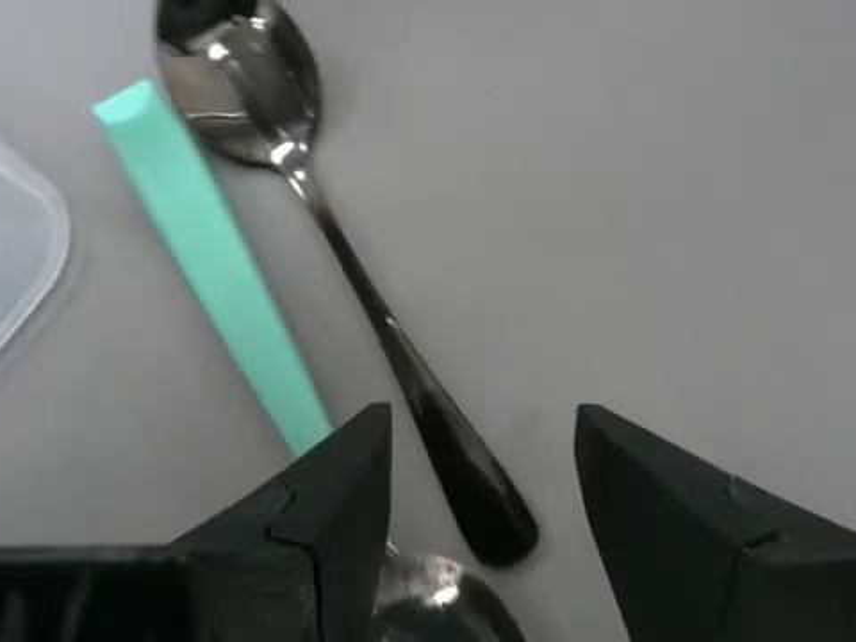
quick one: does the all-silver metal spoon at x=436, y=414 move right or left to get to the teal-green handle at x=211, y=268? left
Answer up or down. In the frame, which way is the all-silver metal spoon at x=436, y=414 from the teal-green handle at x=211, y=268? down
